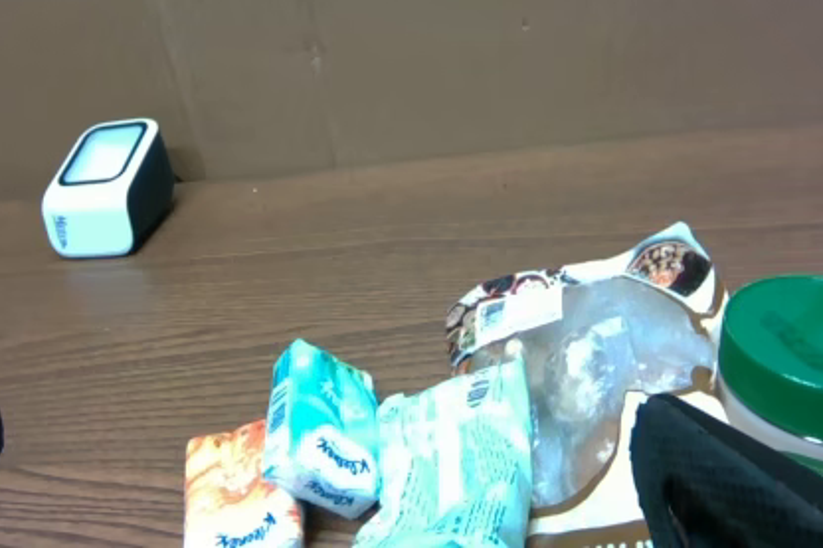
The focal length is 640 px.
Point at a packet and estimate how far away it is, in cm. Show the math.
Position in the image: (321, 418)
Opposite edges: (317, 505), (334, 358)
Size in the image = √((334 − 317)² + (505 − 358)²) = 148 px
True size ≈ 7.1 cm
Depth = focal length × true size / size in the image = 640 × 7.1 / 148 = 30.7 cm
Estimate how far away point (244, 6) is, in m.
0.612
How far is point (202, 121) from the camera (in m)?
0.679
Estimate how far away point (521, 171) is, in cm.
56.9
